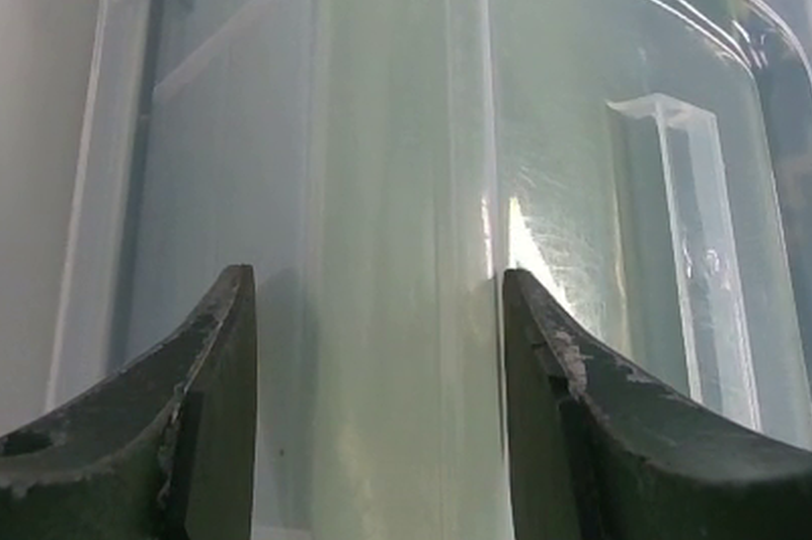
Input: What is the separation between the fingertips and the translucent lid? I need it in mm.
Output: My estimate: 72 mm.
